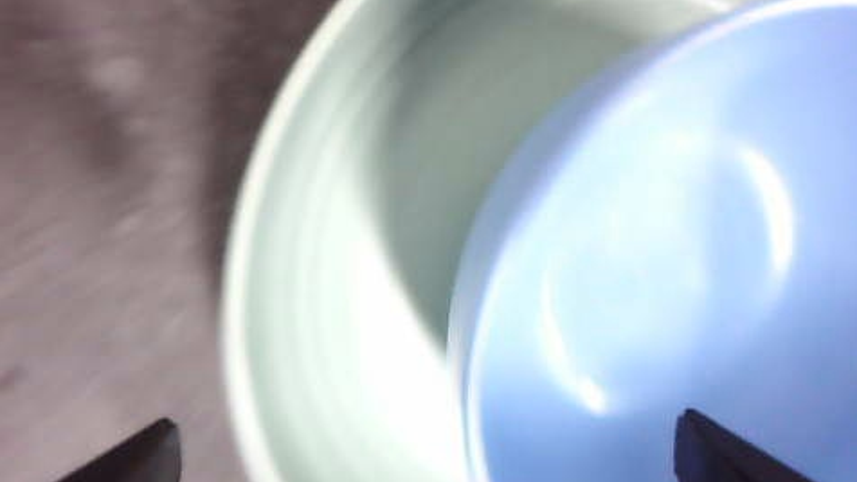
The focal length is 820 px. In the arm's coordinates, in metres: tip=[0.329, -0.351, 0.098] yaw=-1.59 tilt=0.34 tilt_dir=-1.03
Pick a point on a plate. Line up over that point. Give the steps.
Plate: pixel (328, 351)
Going straight down, the gripper lands at: (353, 325)
Error right in the image ~ -0.006 m
Error up in the image ~ -0.006 m
Image right, in the arm's axes = (cos(yaw), sin(yaw)) = (cos(-1.59), sin(-1.59)) = (-0.019, -1.000)
Image up, in the arm's axes = (-sin(yaw), cos(yaw)) = (1.000, -0.019)
Move = error right * image right + error up * image up = -0.006 * (-0.019, -1.000) + (-0.006) * (1.000, -0.019) = (-0.006, 0.006) m
Target = tip + move = (0.329, -0.351) + (-0.006, 0.006) = (0.323, -0.345) m
Distance to move = sqrt((-0.006)**2 + 0.006**2) = 0.008 m
Lined up before moving (within 0.02 m)? 0.008 < 0.02, so yes
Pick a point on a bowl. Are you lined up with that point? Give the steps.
Bowl: pixel (740, 312)
Going straight down, the gripper lands at: (353, 325)
Error right in the image ~ 0.099 m
Error up in the image ~ -0.004 m
Image right, in the arm's axes = (cos(yaw), sin(yaw)) = (cos(-1.59), sin(-1.59)) = (-0.019, -1.000)
Image up, in the arm's axes = (-sin(yaw), cos(yaw)) = (1.000, -0.019)
Move = error right * image right + error up * image up = 0.099 * (-0.019, -1.000) + (-0.004) * (1.000, -0.019) = (-0.006, -0.099) m
Target = tip + move = (0.329, -0.351) + (-0.006, -0.099) = (0.323, -0.450) m
Distance to move = sqrt((-0.006)**2 + (-0.099)**2) = 0.099 m
Lined up (within 0.02 m)? 0.099 >= 0.02, so no
